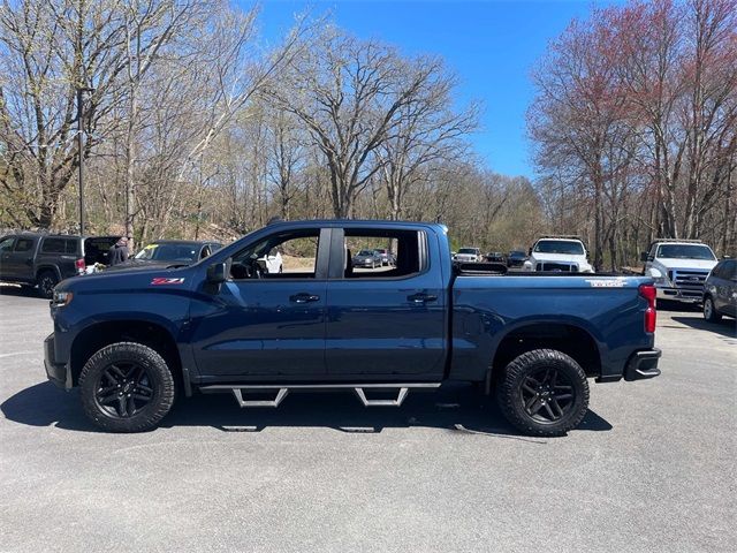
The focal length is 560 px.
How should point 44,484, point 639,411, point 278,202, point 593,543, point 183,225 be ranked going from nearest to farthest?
point 593,543 < point 44,484 < point 639,411 < point 183,225 < point 278,202

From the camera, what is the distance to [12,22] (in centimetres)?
2044

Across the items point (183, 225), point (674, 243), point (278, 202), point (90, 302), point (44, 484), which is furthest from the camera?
point (278, 202)

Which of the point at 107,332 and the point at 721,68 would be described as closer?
the point at 107,332

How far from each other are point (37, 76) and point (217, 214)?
77.5 ft

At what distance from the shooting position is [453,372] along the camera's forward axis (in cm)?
511

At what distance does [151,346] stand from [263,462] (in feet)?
5.37

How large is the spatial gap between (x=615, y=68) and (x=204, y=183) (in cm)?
2337

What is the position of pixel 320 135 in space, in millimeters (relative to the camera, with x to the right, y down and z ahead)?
(-3650, -10774, 43031)

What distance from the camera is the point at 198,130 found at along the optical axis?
25594mm

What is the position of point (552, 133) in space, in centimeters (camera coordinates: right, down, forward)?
(1151, -899, 3531)

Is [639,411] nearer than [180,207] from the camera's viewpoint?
Yes

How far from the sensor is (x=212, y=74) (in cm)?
2542

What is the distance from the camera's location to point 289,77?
35750 mm

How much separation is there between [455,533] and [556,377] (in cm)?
222

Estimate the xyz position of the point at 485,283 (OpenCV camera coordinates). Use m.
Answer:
(1.04, 0.07, 5.04)

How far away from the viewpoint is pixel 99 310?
16.2 ft

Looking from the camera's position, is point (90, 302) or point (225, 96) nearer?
point (90, 302)

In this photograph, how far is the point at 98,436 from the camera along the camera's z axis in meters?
4.96

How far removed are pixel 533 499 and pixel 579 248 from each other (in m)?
17.5

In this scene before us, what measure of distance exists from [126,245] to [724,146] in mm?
27685

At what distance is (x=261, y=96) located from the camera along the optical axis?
105ft

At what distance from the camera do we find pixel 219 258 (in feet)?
16.5
